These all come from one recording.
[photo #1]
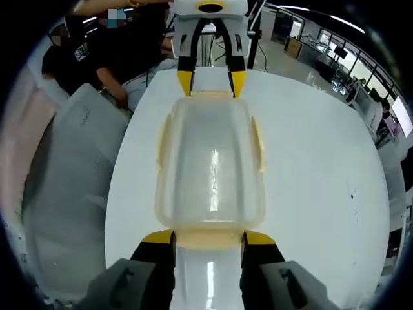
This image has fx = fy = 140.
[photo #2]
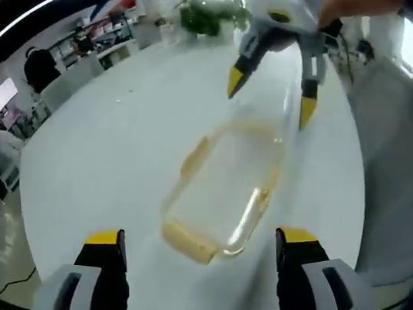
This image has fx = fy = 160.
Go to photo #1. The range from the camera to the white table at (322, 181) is 22.5 cm.
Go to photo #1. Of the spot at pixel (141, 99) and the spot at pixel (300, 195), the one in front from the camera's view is the spot at pixel (300, 195).
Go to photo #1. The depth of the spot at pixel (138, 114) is 30.3 cm.
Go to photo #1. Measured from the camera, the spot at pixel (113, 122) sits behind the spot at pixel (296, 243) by 9.4 cm.
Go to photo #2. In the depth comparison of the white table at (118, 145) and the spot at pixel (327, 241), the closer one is the spot at pixel (327, 241).
